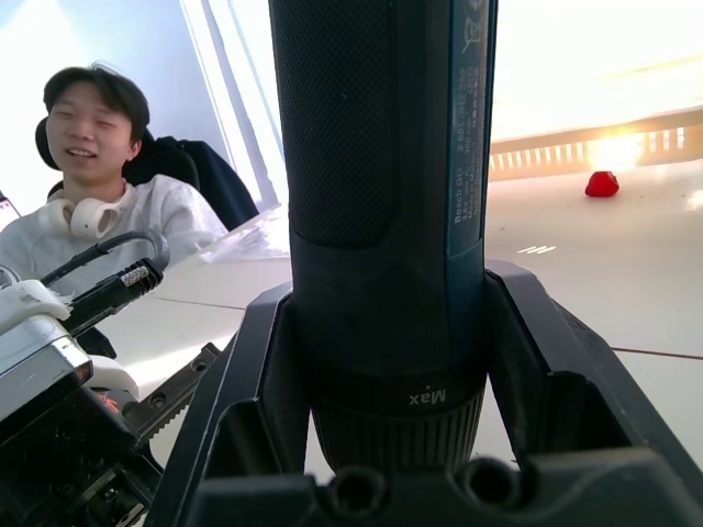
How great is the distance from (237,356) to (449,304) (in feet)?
0.118

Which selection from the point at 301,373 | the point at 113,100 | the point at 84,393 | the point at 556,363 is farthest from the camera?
the point at 113,100

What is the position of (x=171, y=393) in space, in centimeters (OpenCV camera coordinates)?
(-6.5, 4.7, 15.6)

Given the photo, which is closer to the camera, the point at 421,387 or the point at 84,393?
the point at 421,387

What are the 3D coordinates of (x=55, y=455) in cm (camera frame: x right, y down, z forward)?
(-8.6, 5.6, 12.5)

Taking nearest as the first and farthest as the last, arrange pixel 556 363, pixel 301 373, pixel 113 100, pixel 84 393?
pixel 556 363 < pixel 301 373 < pixel 84 393 < pixel 113 100

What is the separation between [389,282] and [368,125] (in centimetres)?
2.4

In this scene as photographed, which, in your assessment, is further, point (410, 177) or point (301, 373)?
point (301, 373)

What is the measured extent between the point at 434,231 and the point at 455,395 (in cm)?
3.2

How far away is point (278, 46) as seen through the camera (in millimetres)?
67

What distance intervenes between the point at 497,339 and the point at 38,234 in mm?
990

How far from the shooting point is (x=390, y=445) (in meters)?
0.082

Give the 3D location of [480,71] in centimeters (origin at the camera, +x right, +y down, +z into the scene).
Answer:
(1.9, -2.8, 6.4)

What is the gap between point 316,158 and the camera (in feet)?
0.218

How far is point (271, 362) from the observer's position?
0.224 feet

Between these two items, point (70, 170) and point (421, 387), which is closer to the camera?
point (421, 387)

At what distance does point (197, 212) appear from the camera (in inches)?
35.99

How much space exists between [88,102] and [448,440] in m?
0.985

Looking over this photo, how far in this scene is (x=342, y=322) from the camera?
74 millimetres

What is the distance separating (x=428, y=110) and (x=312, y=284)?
3.4 cm

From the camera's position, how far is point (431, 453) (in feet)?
0.277

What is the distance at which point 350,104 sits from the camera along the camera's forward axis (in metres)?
0.061

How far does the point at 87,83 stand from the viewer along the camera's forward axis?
834 millimetres
